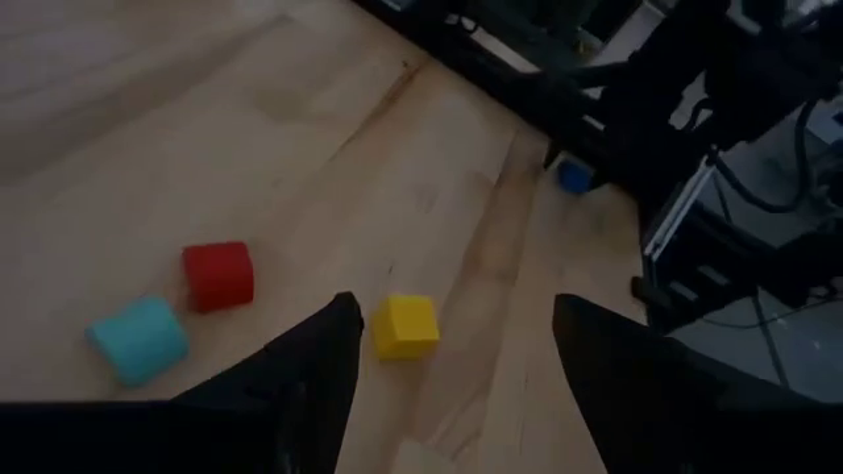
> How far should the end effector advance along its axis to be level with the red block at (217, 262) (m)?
Still 0.115 metres.
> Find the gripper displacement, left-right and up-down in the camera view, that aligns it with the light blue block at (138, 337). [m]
About 0.141 metres to the left and 0.052 metres down.
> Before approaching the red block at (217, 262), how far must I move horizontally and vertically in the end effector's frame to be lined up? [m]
The in-plane displacement from the gripper axis to the red block at (217, 262) amounts to 0.122 metres to the left and 0.034 metres down.
